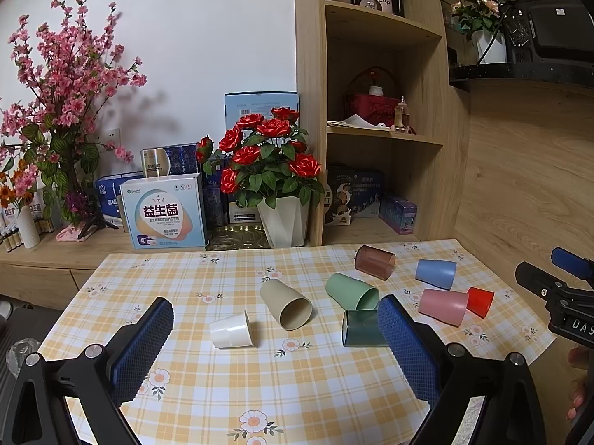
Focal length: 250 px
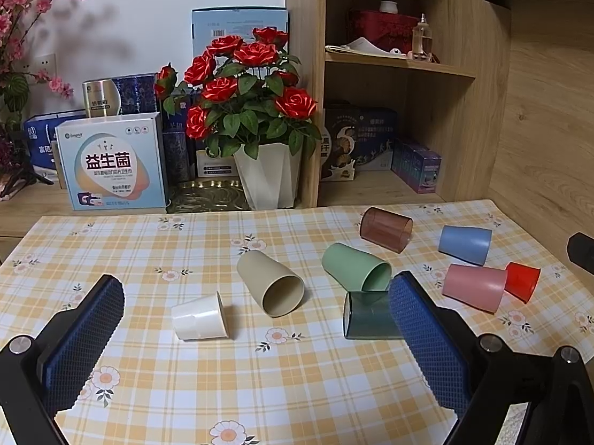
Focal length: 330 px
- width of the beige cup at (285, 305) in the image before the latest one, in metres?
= 0.065
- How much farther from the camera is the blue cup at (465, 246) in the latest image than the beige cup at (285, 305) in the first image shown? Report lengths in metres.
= 0.099
